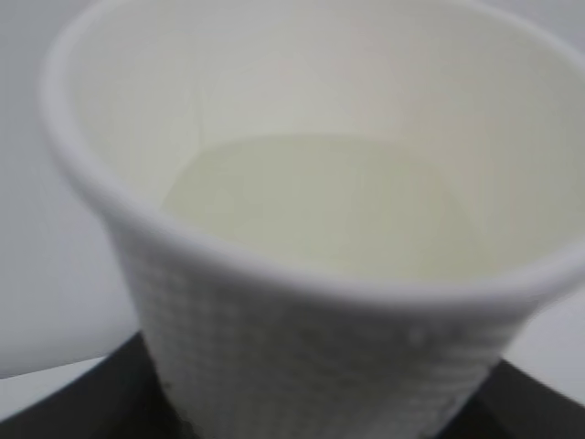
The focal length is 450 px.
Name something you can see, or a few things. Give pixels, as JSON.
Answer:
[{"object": "cup", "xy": [311, 110]}]

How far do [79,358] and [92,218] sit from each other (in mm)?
134

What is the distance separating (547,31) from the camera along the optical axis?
1.021 feet

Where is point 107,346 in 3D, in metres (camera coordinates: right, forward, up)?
(-0.144, 0.352, -0.110)

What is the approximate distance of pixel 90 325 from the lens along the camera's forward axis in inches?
13.20

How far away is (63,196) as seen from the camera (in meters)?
0.271

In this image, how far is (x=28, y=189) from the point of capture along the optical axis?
26.2 cm

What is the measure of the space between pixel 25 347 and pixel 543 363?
38.2 centimetres

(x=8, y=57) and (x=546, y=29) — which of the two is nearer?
(x=8, y=57)

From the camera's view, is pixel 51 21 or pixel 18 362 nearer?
pixel 51 21

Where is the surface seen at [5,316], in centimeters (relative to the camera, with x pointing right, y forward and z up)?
(-19.5, 30.8, -7.6)

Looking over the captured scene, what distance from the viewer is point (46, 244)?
286 millimetres

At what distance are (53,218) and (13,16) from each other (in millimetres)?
117

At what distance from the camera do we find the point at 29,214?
27.1 cm

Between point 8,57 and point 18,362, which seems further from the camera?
point 18,362

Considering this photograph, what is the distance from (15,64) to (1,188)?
0.074 meters

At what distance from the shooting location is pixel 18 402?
302 mm

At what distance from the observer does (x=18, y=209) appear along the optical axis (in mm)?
267
